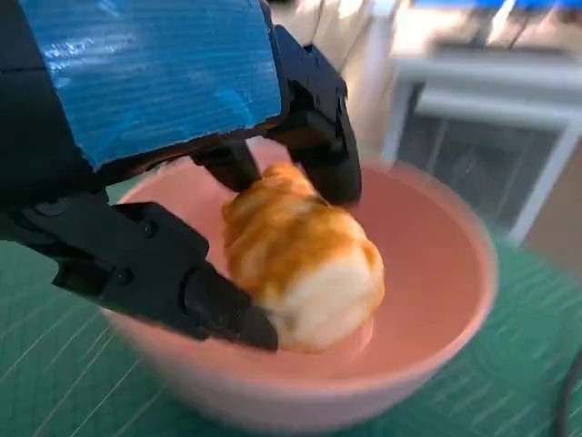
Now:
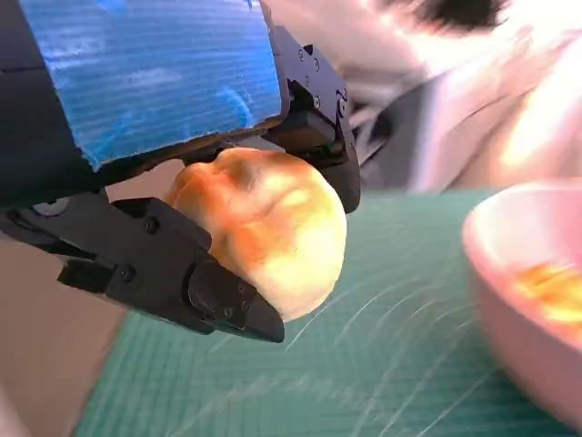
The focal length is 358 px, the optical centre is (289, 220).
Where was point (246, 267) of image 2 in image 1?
moved
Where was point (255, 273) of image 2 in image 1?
moved
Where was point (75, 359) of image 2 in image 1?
out of view
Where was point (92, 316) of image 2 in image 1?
out of view
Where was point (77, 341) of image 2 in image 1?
out of view
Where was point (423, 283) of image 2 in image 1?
hidden
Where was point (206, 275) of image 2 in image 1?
on the gripper
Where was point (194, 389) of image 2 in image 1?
out of view
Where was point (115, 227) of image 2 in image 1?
on the gripper
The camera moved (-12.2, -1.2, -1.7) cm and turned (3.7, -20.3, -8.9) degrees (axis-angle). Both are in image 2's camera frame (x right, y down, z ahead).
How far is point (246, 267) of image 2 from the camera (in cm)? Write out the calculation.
Same point in image 1: it moved, so can't triangulate
Estimated depth: about 10.3 cm
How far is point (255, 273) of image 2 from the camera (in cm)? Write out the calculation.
Same point in image 1: it moved, so can't triangulate
Estimated depth: about 10.3 cm
